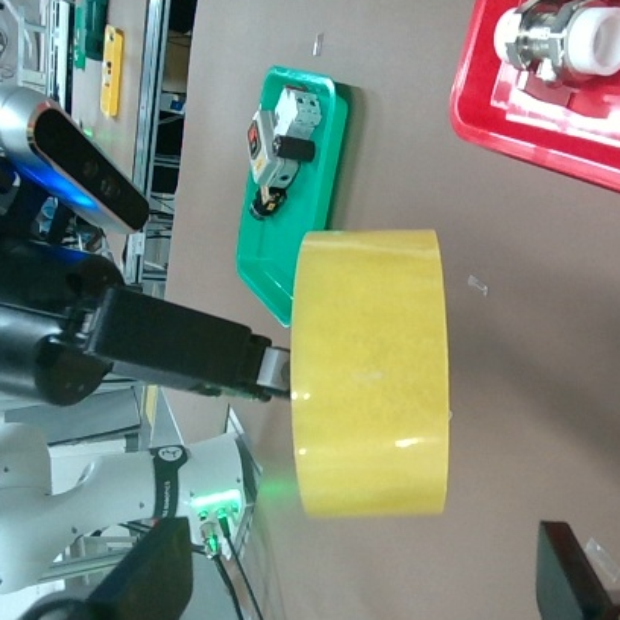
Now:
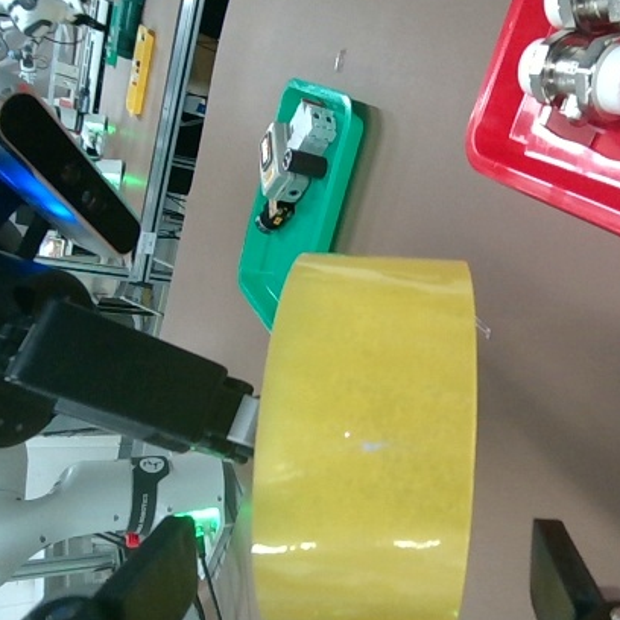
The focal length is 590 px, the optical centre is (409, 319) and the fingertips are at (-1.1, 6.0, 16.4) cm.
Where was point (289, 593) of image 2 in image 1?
[323, 488]
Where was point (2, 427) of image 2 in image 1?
[69, 389]
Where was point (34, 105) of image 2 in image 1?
[59, 117]
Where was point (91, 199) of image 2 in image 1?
[107, 187]
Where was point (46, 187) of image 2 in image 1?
[71, 183]
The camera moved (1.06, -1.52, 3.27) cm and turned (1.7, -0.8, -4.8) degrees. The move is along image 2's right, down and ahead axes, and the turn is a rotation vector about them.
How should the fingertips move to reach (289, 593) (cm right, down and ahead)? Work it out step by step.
Match in image 1: (323, 488)
Lens distortion: small
Corrected for the turn = (323, 488) rotated by (-1.7, 0.8, 4.8) degrees = (316, 499)
Shift in y = 499 − 593 = -94 px
Pixels from centre = 499 − 319 = 180 px
Depth = (focal length × move down − pixels from centre × move ahead) / shift = (590 × (-1.52) − 180 × 3.27) / (-94) = (-896.8 − 588.6) / (-94) = -1485.4 / (-94) = 15.8 cm
Right of the camera = (x − centre x) × depth / focal length = (289 − 409) × 15.8 / 590 = -3.2 cm
Down from the camera = (y − centre y) × depth / focal length = (593 − 319) × 15.8 / 590 = 7.3 cm
Offset = (right, down, depth) − fingertips = (-3.2, 7.3, 15.8) − (-1.1, 6.0, 16.4) = (-2.1, 1.3, -0.6) cm
Between the fingers? maybe
